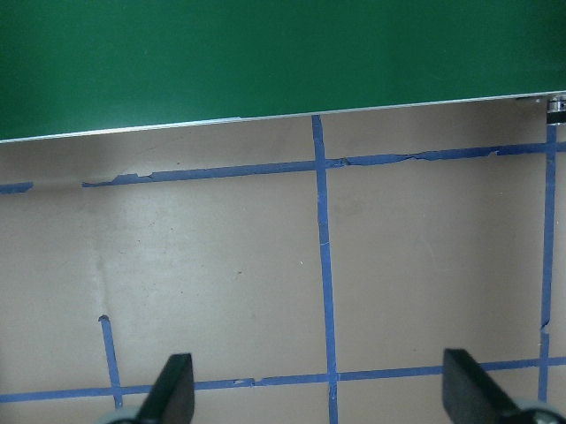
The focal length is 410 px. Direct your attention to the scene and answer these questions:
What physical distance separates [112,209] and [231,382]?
232 millimetres

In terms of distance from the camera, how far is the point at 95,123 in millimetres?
348

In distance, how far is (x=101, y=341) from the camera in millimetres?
458

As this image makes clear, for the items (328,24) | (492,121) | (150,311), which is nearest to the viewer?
(328,24)

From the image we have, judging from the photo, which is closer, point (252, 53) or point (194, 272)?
point (252, 53)

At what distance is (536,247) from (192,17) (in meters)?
0.410

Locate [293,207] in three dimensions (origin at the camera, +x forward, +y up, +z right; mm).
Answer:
(431, 7, 9)

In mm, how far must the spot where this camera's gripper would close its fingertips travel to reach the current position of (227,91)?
249

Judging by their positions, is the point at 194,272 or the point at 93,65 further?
the point at 194,272

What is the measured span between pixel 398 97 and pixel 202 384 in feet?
1.212

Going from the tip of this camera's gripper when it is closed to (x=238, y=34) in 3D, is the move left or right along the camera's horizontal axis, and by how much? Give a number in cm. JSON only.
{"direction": "left", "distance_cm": 5.0}

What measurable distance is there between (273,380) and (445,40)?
384 millimetres

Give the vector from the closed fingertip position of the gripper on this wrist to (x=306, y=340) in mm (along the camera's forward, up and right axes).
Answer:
(297, -84, 13)

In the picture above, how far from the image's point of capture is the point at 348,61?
337mm

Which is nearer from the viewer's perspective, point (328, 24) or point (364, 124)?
point (328, 24)

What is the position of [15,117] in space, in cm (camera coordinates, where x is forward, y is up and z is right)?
(34.8, 8.2, -22.9)

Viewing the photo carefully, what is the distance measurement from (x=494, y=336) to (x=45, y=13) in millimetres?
540

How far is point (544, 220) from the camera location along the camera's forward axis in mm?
433

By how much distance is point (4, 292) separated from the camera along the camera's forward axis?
0.448 metres

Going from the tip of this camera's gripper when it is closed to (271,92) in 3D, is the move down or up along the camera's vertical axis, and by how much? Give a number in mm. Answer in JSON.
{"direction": "up", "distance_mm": 159}

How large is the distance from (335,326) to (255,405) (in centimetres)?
13.3

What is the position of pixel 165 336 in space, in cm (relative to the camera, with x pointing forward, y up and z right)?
(45.7, -13.7, -13.2)

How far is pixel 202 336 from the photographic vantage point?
457 millimetres

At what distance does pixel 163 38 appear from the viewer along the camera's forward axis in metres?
0.337

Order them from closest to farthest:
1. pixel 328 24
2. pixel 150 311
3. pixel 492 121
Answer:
pixel 328 24, pixel 492 121, pixel 150 311

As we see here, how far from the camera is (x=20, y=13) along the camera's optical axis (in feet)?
1.101

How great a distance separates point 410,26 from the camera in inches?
13.09
